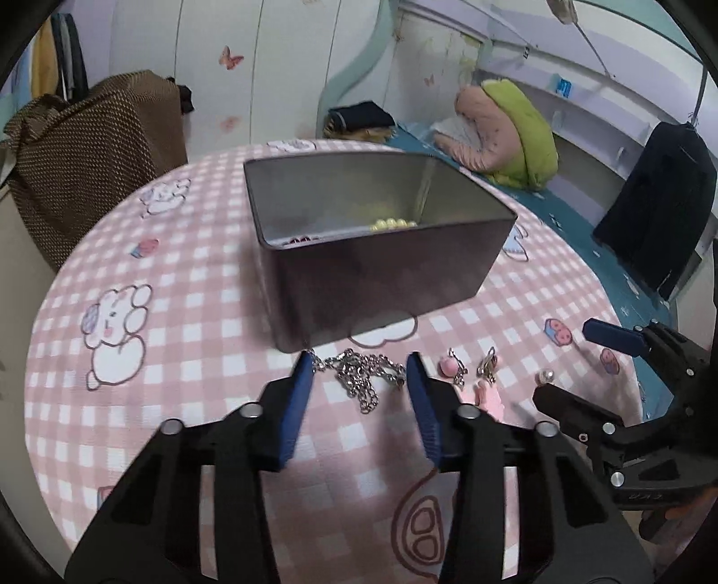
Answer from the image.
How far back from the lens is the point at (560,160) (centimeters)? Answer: 121.6 centimeters.
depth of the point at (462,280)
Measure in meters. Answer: 0.160 meters.
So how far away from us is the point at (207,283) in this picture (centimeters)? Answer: 16.1 centimeters.
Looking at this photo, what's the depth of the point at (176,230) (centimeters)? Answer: 19.4 centimeters.
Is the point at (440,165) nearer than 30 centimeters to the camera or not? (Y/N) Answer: Y.
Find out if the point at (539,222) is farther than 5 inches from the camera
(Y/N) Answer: Y.
